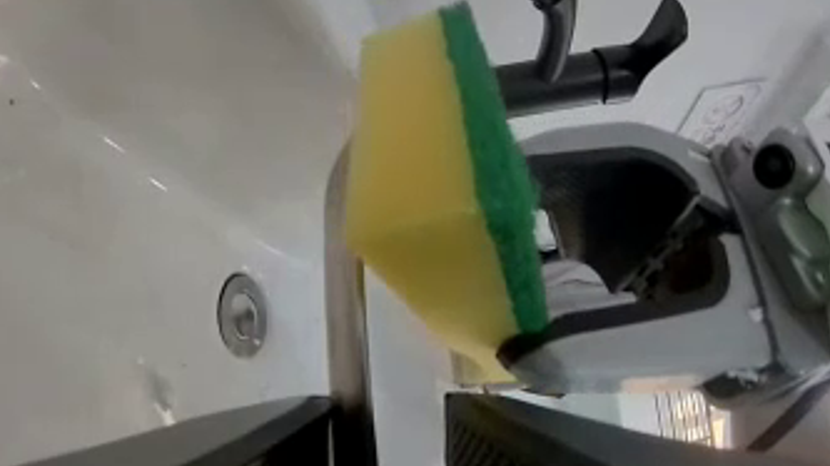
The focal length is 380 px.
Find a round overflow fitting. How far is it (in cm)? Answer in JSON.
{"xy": [243, 312], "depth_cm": 20.9}
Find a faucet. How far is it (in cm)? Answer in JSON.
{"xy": [601, 53], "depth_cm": 20.6}
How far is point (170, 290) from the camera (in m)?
0.16
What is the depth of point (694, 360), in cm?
9.9
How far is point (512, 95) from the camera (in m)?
0.22
